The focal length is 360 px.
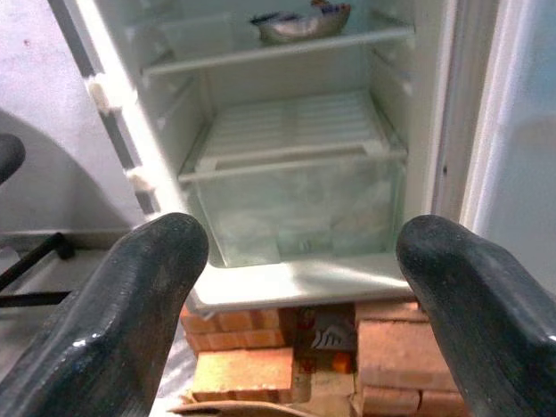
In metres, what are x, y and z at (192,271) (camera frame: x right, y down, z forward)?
(-0.022, 0.017, 0.097)

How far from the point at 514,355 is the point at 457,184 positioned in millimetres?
434

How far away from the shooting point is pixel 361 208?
2.191 ft

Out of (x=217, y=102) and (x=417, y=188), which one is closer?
(x=417, y=188)

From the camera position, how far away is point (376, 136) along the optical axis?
59.1 cm

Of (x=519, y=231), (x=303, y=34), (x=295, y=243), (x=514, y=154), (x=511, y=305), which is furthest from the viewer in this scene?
(x=295, y=243)

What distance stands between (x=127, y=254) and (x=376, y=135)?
0.569m

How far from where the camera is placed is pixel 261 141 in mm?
644

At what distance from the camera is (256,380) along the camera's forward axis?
75.0 cm

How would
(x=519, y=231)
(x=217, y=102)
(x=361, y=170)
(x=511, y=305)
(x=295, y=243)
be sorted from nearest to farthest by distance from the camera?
(x=511, y=305) < (x=519, y=231) < (x=361, y=170) < (x=295, y=243) < (x=217, y=102)

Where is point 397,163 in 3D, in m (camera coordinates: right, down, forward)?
(0.198, -0.074, 0.600)

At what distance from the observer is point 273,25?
20.24 inches

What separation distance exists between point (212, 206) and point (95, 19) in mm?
333

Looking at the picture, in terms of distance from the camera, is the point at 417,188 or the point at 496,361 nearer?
the point at 496,361

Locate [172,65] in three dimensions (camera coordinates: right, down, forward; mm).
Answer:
(-153, -207, 531)

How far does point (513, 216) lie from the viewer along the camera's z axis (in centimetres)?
39.8

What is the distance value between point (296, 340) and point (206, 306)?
0.266 m

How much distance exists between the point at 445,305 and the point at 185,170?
591 millimetres

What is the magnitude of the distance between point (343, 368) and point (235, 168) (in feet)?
1.651

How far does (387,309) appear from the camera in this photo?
0.685 m

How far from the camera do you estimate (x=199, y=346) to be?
31.93 inches

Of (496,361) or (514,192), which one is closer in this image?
(496,361)

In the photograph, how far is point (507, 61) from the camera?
0.294 meters
